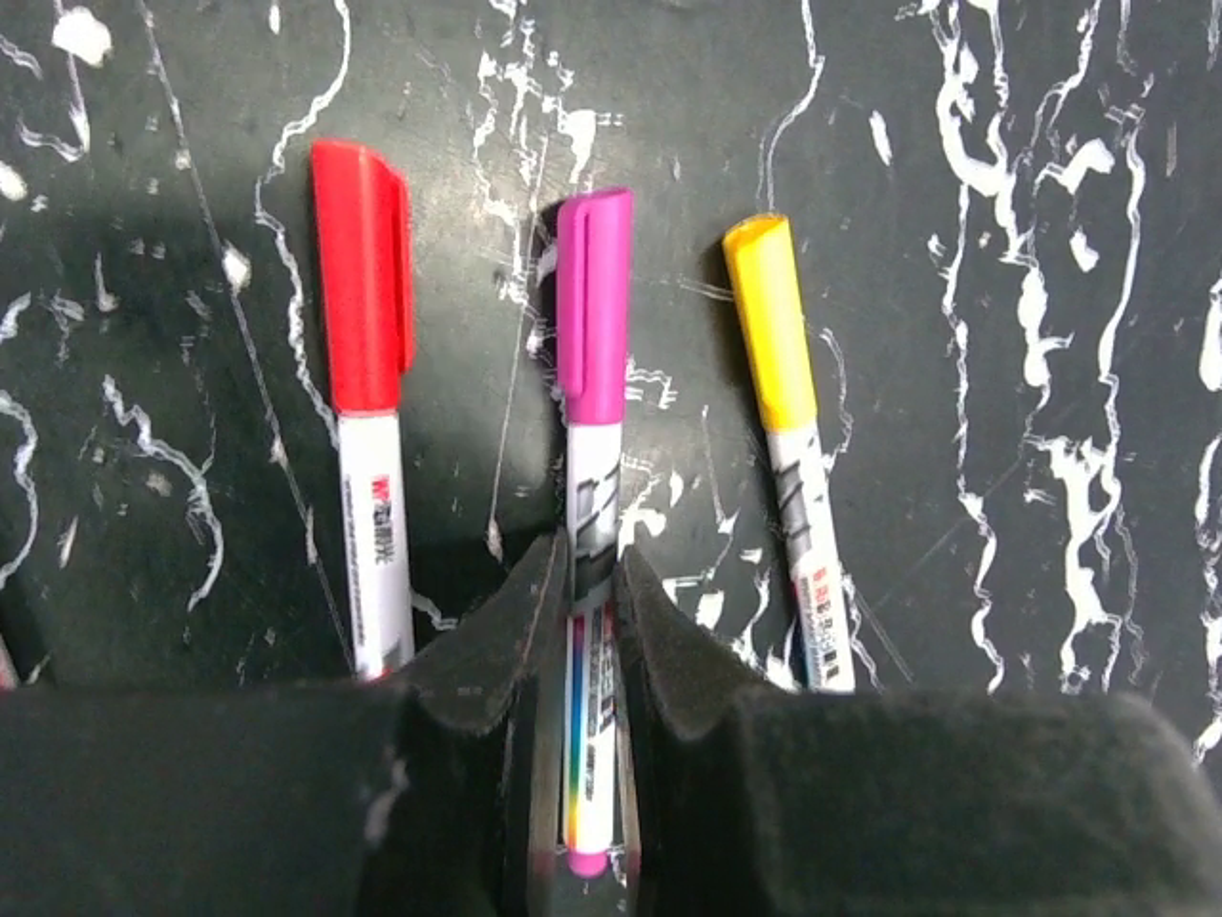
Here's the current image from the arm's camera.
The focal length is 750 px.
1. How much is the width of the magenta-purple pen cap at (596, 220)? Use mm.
12 millimeters
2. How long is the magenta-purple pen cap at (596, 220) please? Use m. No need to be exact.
0.04 meters
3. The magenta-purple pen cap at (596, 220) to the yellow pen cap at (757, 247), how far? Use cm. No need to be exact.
3 centimeters
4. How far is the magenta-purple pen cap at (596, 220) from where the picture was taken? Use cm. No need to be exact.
12 centimeters
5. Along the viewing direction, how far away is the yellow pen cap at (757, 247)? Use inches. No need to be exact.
5 inches
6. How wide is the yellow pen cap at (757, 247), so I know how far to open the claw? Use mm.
12 millimeters
